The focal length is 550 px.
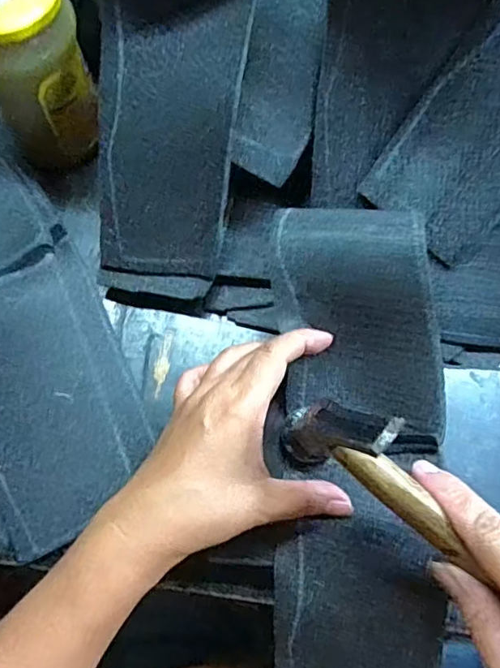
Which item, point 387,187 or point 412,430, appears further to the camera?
point 387,187

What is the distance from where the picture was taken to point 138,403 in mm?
379

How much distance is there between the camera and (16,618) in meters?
0.285

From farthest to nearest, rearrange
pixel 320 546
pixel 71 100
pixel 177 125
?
pixel 71 100, pixel 177 125, pixel 320 546

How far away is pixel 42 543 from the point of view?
0.341m

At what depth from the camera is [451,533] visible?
0.876 ft

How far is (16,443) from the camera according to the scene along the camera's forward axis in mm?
365

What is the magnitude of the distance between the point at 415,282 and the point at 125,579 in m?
0.225

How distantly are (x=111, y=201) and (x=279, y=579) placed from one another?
26.5 cm

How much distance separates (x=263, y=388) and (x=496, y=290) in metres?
0.180

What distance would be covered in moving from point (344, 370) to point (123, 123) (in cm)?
21.3

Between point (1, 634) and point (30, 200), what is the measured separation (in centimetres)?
30.1

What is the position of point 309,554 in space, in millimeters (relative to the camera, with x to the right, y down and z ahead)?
(34, 127, 321)

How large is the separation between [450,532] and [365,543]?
6.3 cm

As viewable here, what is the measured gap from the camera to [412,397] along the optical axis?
33.5cm

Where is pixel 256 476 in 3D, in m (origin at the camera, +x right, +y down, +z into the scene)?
(0.003, 0.079, 0.309)

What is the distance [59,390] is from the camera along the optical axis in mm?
373

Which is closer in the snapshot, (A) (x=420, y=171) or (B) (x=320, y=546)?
(B) (x=320, y=546)

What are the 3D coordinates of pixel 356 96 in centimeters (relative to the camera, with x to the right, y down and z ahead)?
(6.7, -15.1, 36.1)

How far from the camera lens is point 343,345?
349 millimetres

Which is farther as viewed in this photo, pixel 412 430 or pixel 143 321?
pixel 143 321

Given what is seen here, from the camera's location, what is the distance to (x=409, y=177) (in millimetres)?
369

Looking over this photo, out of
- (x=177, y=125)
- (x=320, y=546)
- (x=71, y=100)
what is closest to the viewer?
(x=320, y=546)
